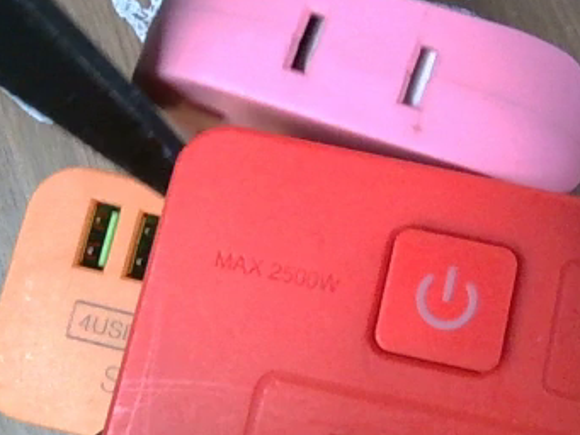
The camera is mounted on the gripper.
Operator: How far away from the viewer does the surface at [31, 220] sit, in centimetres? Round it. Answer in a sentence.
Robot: The camera sees the surface at [31, 220] at a depth of 13 centimetres.
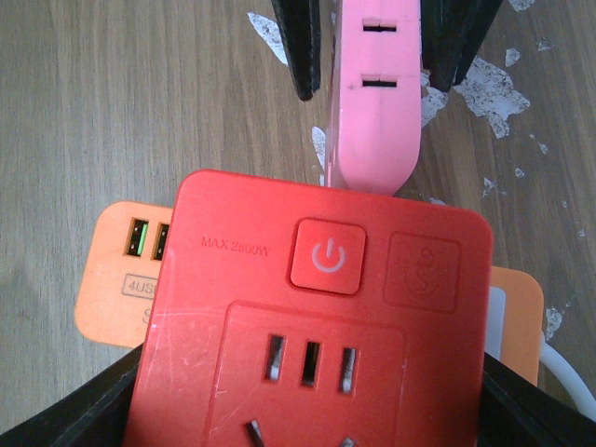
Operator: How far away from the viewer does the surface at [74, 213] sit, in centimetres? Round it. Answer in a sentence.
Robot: The camera sees the surface at [74, 213] at a depth of 15 centimetres.
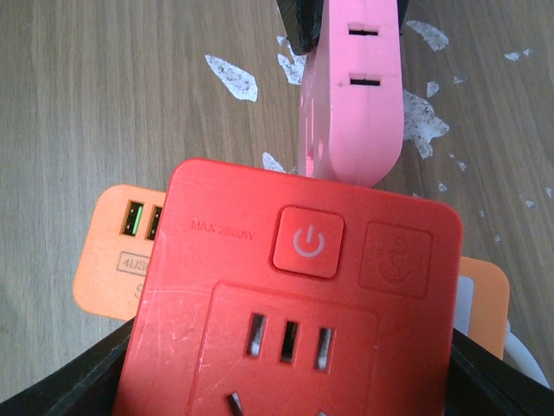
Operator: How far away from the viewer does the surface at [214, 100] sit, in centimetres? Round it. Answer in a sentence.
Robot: The camera sees the surface at [214, 100] at a depth of 18 centimetres.
